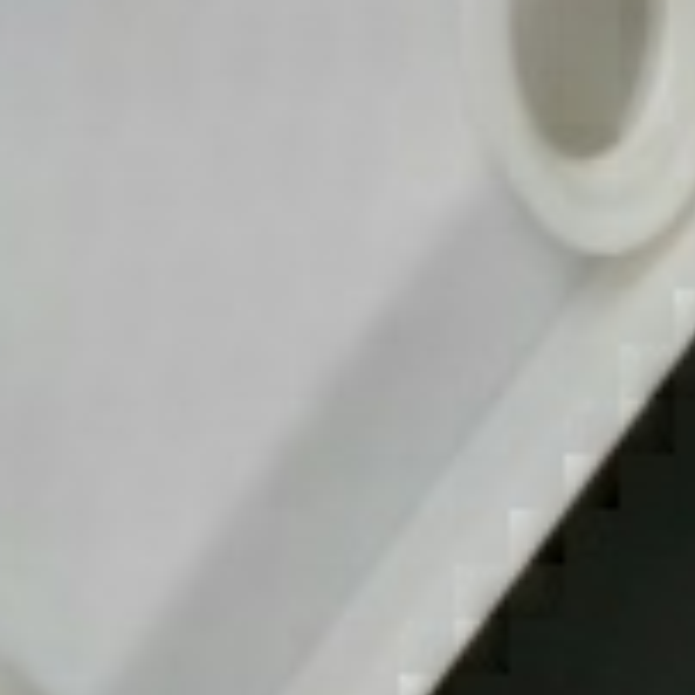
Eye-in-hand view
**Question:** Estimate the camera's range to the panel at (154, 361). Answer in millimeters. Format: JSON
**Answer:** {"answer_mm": 163}

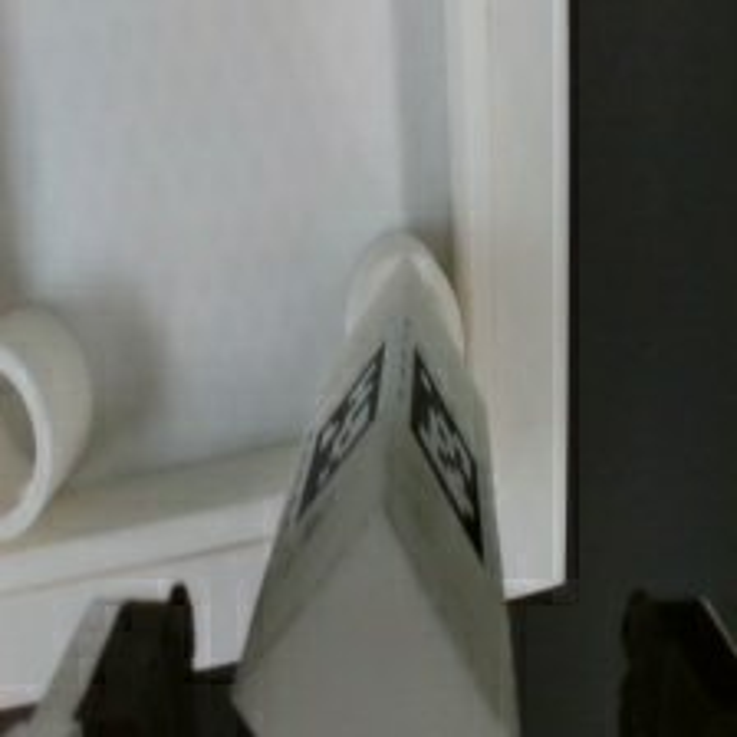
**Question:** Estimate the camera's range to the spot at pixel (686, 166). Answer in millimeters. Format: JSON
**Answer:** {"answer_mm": 169}

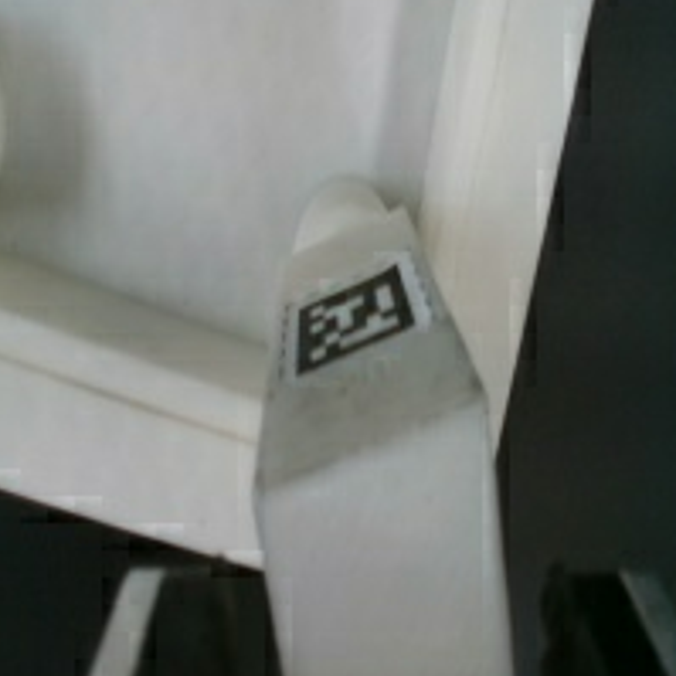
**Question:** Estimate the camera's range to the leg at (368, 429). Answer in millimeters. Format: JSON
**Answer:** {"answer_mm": 70}

